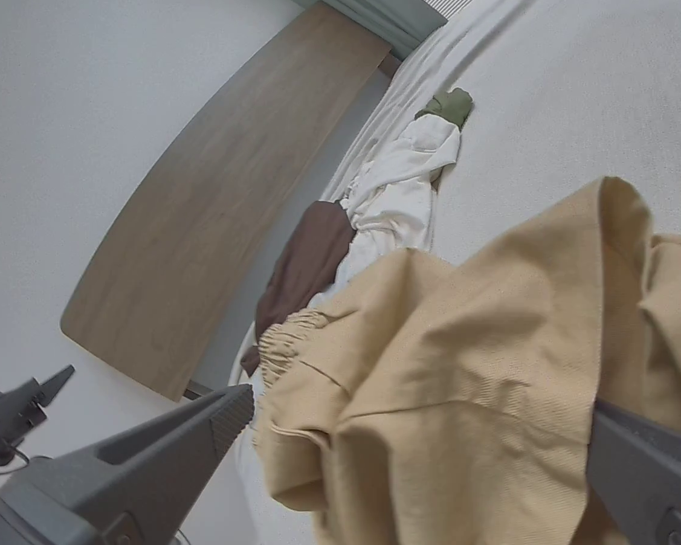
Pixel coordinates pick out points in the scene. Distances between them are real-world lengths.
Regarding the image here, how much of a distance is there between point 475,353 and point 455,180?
0.869 ft

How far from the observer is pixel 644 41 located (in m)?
0.128

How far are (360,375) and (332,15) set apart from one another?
1.434m

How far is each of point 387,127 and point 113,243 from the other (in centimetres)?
79.4

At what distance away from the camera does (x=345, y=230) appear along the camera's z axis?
443 millimetres

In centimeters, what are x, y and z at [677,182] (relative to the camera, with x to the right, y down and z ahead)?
(16.8, -4.1, 9.6)

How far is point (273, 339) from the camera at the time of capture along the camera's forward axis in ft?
0.622

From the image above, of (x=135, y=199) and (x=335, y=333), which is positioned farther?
(x=135, y=199)

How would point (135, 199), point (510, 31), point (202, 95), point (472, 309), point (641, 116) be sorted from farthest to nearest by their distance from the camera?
point (202, 95)
point (135, 199)
point (510, 31)
point (641, 116)
point (472, 309)

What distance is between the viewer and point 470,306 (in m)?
0.087

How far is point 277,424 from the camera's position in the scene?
0.133 meters

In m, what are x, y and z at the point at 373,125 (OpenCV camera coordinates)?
(0.086, -0.421, 0.841)

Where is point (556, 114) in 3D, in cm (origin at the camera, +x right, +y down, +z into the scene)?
(17.8, -13.1, 20.1)

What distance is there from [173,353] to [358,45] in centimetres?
126.5

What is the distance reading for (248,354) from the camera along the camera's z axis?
477mm

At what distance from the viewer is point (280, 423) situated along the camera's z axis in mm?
131

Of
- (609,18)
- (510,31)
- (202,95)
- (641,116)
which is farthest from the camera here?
(202,95)

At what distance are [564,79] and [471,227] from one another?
0.556 feet

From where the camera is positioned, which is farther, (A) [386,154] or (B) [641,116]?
(A) [386,154]

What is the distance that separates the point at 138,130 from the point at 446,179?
0.986m

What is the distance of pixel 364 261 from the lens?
1.130 feet

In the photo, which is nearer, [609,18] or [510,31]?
[609,18]

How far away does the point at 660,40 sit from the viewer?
4.47 inches
